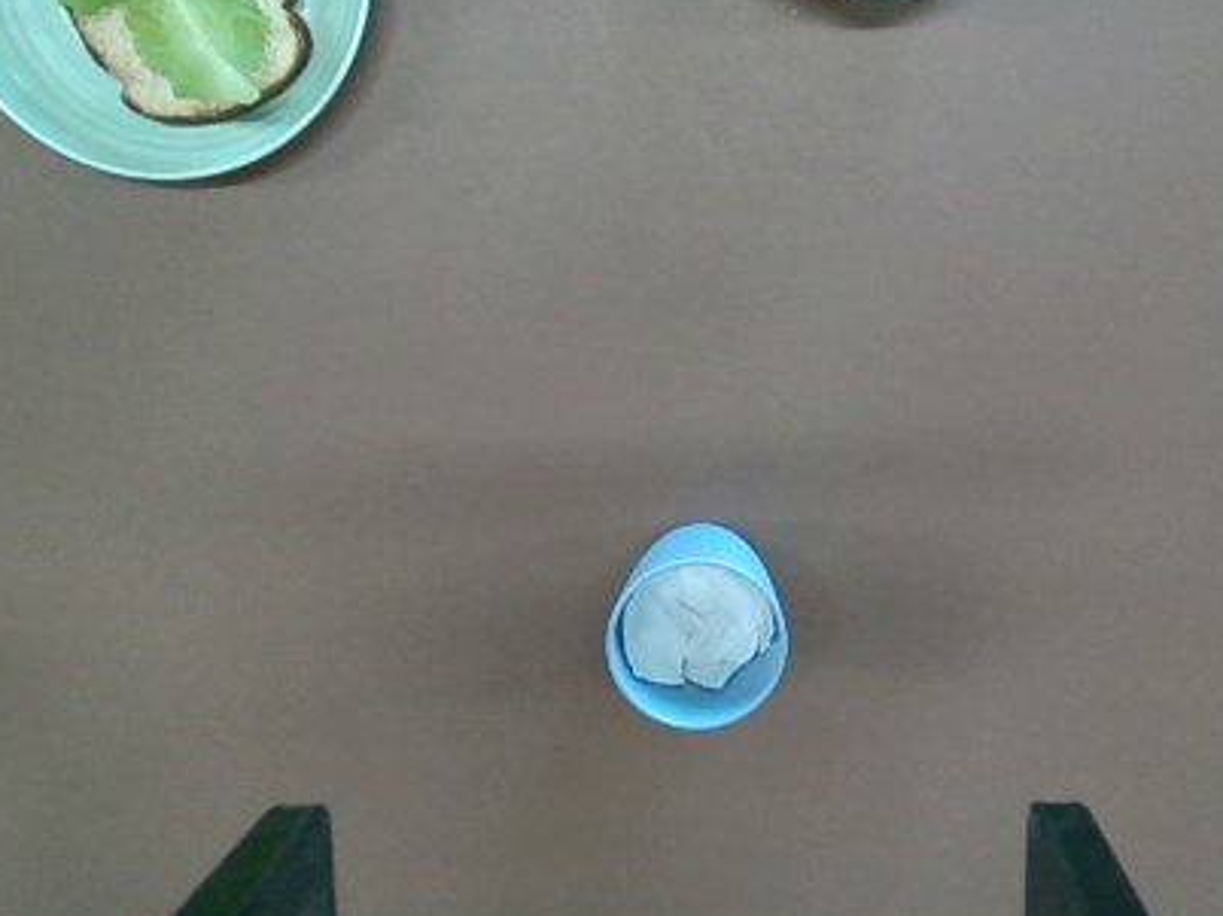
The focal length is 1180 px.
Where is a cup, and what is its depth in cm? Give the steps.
Pixel: (692, 707)
Opposite edges: (609, 626), (786, 626)
Span in the image = 786 − 609 = 177 px
Physical span ≈ 8.0 cm
Distance from the camera = focal length × physical span ÷ span in the image = 1180 × 8.0 ÷ 177 = 53.3 cm
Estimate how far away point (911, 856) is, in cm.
64.3
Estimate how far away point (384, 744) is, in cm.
62.4
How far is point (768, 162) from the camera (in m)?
0.58
